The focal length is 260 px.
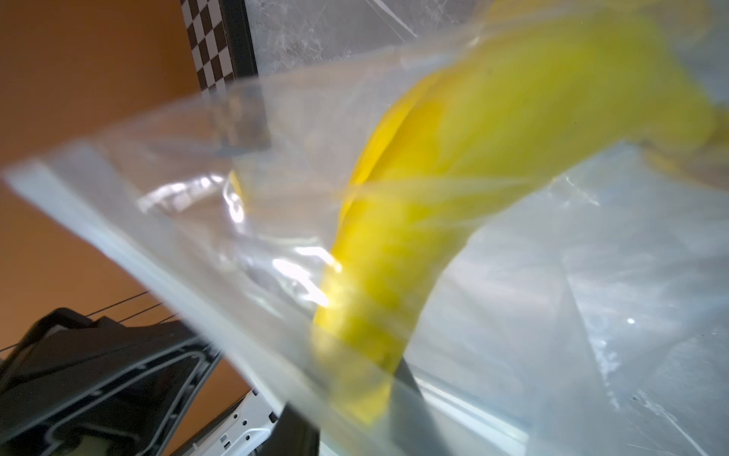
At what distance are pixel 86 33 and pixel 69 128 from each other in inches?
6.37

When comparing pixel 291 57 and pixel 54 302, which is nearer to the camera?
pixel 291 57

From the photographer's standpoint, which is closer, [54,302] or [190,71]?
[54,302]

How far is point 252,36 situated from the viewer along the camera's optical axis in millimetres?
435

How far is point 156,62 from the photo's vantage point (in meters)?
0.527

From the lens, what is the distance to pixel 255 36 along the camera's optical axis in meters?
0.429

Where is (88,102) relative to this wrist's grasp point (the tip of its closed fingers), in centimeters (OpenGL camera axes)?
(-48.7, 25.4, -36.6)

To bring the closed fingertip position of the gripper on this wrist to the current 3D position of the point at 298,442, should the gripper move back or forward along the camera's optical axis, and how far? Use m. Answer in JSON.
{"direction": "back", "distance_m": 0.035}

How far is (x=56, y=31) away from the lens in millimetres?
427

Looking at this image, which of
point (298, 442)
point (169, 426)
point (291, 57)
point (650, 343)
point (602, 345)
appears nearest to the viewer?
point (298, 442)

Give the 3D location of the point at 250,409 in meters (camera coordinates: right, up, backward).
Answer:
(-0.170, -0.278, -0.409)

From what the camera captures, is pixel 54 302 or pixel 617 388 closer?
pixel 617 388

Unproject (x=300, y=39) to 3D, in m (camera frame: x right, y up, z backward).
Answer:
(-0.081, 0.245, -0.367)

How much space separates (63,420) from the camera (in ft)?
0.307

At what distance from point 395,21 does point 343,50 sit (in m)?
0.079

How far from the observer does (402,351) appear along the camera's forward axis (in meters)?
0.105

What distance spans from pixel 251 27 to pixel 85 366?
491 mm

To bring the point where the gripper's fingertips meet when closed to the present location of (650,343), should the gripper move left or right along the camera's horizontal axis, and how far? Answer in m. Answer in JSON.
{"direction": "right", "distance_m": 0.242}

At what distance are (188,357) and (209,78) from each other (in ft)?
1.715

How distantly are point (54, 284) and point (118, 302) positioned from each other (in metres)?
0.098

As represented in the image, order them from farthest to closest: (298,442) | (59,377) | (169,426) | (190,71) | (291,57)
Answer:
(190,71), (291,57), (169,426), (59,377), (298,442)

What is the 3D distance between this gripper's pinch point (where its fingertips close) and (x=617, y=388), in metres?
0.289

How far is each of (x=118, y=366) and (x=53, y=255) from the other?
0.557 metres

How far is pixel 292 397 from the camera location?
0.244 ft

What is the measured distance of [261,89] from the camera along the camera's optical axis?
0.423 m

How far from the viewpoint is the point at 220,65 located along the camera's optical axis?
450 mm

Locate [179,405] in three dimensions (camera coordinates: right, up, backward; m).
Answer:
(-0.088, -0.084, -0.126)
